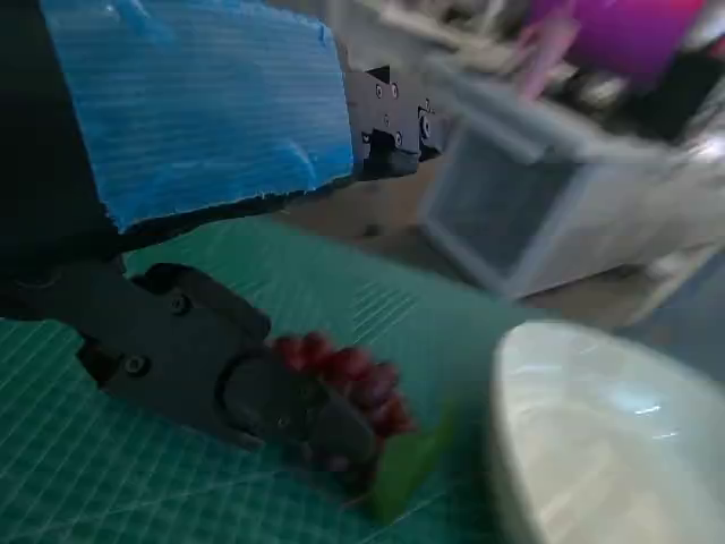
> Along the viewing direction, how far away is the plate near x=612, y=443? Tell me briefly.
About 33.6cm.
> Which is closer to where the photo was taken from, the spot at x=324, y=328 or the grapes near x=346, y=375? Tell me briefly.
The grapes near x=346, y=375 is closer.
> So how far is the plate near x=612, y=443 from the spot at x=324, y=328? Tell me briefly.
Roughly 23.7cm in a straight line.
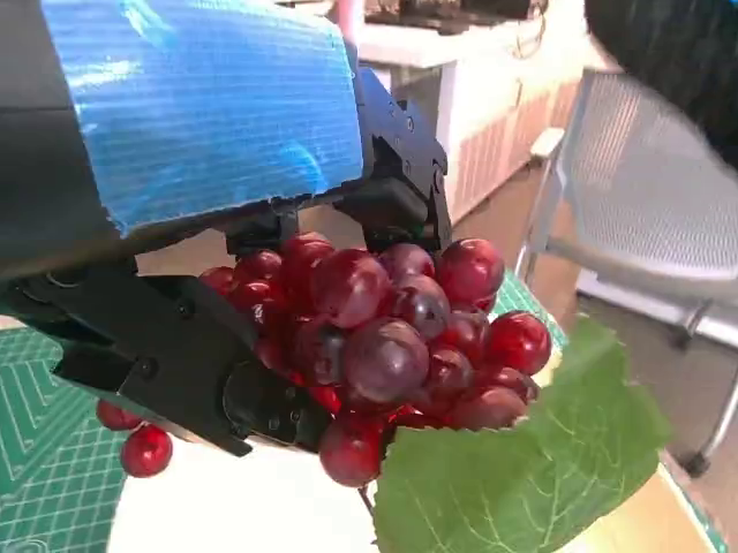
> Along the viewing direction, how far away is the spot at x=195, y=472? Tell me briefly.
About 25.9cm.
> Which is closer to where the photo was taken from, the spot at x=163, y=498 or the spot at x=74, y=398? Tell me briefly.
The spot at x=163, y=498 is closer.
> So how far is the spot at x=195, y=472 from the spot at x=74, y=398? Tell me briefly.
Roughly 25.3cm in a straight line.
